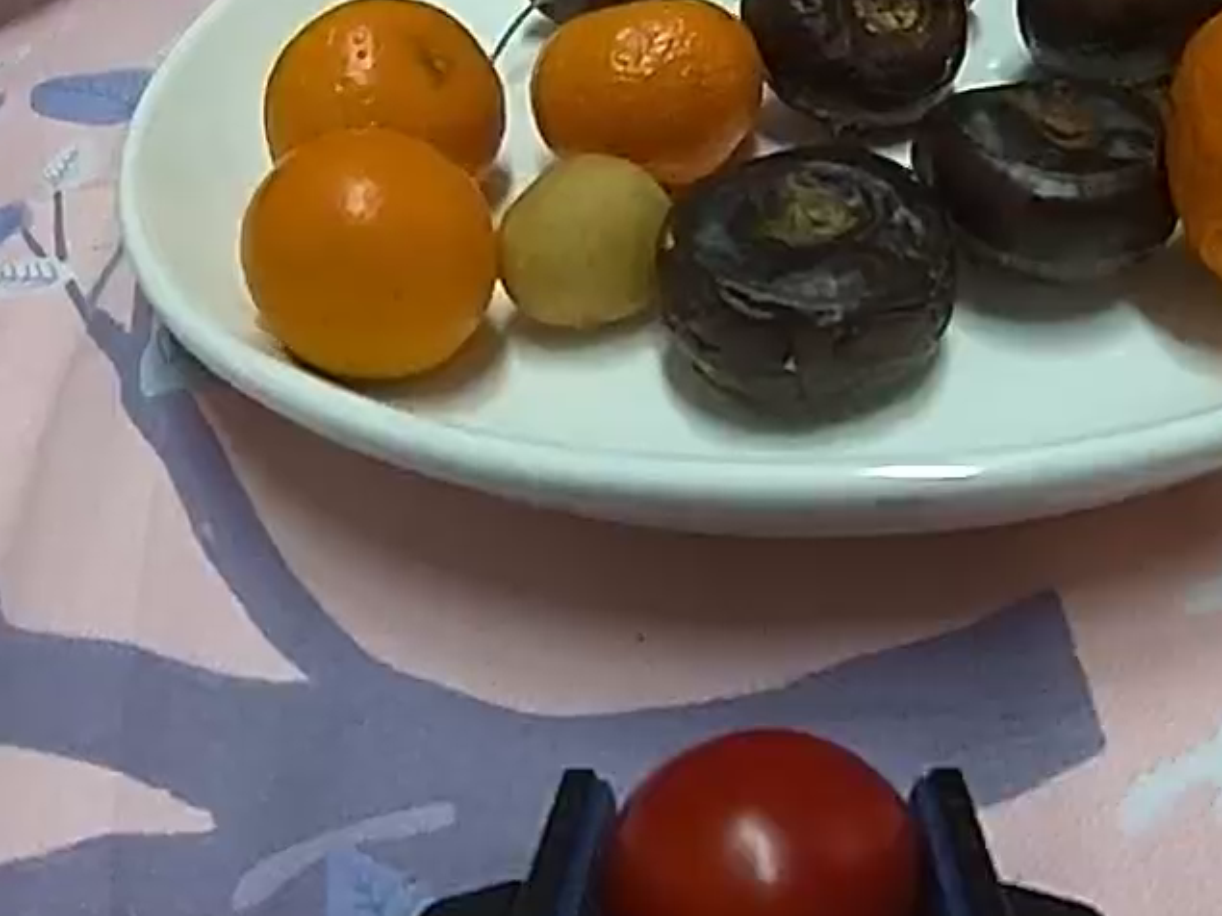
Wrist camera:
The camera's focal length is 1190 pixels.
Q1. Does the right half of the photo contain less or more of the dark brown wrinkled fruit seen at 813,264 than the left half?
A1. more

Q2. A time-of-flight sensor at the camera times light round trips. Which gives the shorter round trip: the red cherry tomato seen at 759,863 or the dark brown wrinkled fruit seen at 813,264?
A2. the red cherry tomato

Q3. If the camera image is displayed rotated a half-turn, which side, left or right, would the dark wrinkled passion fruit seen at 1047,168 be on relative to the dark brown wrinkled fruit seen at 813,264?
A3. left

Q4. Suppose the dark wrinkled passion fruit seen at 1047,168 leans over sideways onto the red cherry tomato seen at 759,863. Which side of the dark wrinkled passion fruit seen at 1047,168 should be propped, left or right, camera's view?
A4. left

